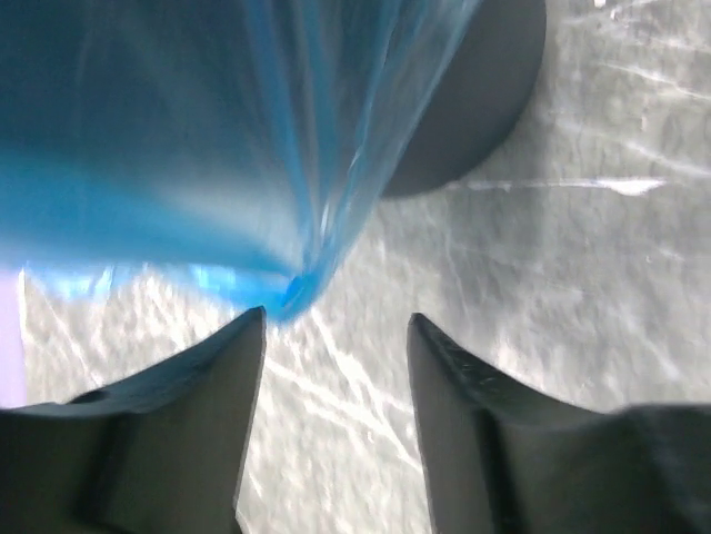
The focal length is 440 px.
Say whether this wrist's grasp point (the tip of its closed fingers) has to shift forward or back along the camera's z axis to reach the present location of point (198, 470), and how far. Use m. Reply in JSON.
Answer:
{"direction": "back", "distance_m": 0.061}

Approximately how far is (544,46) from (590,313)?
13.3 centimetres

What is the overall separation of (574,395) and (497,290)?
63 millimetres

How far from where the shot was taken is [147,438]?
0.067m

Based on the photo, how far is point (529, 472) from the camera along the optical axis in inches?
2.08

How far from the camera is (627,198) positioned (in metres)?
0.199

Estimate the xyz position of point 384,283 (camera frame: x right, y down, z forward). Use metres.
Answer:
(0.019, 0.008, 0.264)

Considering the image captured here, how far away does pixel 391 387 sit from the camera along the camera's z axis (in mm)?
265

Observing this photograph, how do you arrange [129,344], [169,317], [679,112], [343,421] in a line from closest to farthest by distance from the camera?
[679,112] < [343,421] < [169,317] < [129,344]

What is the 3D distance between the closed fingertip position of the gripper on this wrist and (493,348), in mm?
119

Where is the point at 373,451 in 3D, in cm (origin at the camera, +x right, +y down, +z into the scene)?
(1.3, 11.5, 27.4)

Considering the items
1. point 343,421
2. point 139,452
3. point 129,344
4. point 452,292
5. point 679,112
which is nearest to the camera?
point 139,452

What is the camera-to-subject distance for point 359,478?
28.1cm

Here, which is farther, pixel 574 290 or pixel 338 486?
pixel 338 486

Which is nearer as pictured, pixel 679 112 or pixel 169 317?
pixel 679 112

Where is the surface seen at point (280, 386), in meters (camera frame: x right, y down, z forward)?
(-0.052, 0.083, 0.310)

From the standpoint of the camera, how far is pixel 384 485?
0.272m

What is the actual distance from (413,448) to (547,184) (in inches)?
6.61

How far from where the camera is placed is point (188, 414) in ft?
0.270

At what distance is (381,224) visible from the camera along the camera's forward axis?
26.2 centimetres

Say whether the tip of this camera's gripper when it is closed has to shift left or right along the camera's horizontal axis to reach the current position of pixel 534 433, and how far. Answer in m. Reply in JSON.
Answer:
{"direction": "right", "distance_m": 0.026}

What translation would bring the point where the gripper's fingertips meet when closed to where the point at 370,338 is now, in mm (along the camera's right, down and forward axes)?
(16, 25, 122)

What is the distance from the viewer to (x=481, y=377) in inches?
3.56

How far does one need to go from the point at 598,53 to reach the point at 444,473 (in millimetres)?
203

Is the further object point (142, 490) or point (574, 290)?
point (574, 290)

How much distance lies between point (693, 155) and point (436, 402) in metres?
0.172
